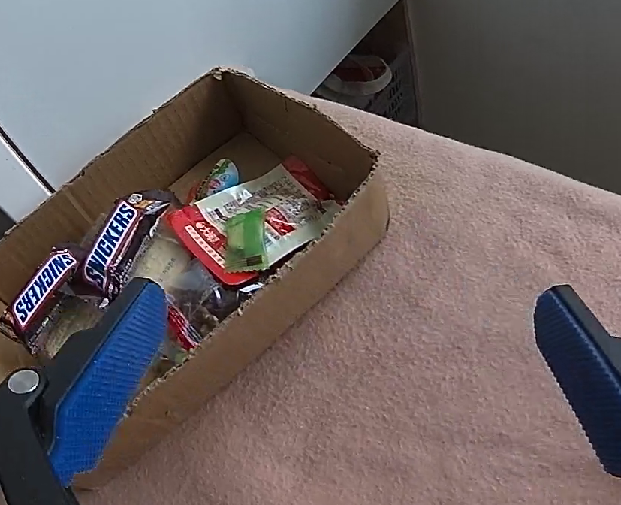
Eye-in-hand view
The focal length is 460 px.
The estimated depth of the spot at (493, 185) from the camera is 10.9 inches.
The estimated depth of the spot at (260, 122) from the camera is 12.9 inches.
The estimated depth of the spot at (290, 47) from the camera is 19.7 inches.
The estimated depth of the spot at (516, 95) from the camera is 28.4 inches.
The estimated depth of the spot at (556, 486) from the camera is 7.2 inches.
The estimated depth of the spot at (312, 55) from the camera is 21.2 inches.
